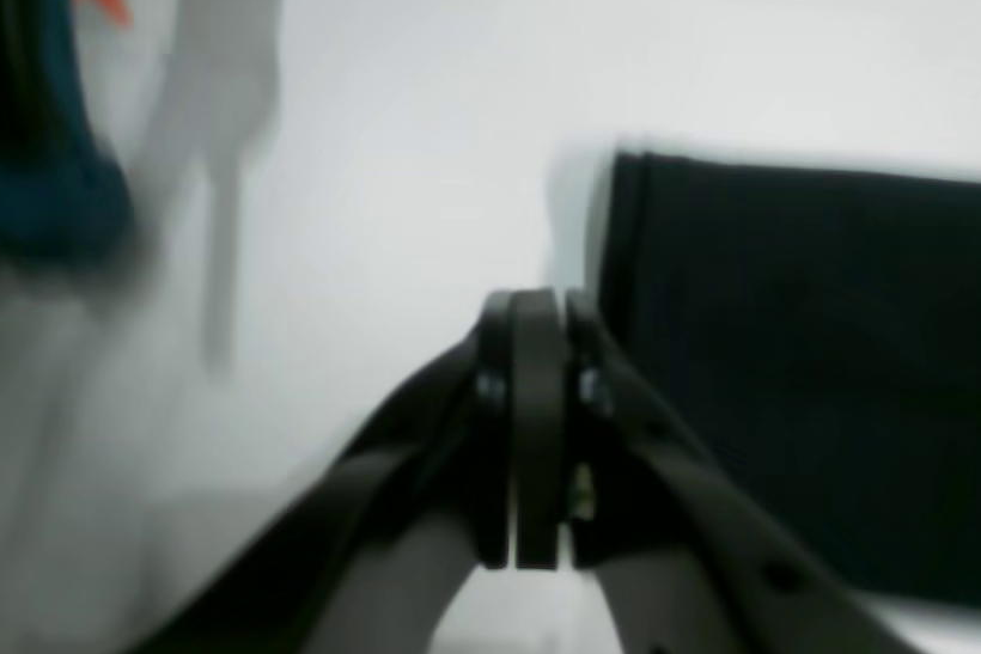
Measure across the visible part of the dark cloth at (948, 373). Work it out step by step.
Actual size ~ 14.7 cm
Edge pixels: (928, 599), (966, 183)
Size in pixels = sqrt((966 - 928)**2 + (599 - 183)**2) = 418 px
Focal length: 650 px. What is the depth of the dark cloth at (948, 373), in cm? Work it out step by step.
Distance from the camera = focal length * actual size / size in pixels = 650 * 14.7 / 418 = 22.9 cm
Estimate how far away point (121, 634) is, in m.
0.247
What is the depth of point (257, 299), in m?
0.251
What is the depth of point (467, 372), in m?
0.095
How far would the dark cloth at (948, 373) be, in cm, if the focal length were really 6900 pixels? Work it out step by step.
Distance from the camera = focal length * actual size / size in pixels = 6900 * 14.7 / 418 = 242.7 cm
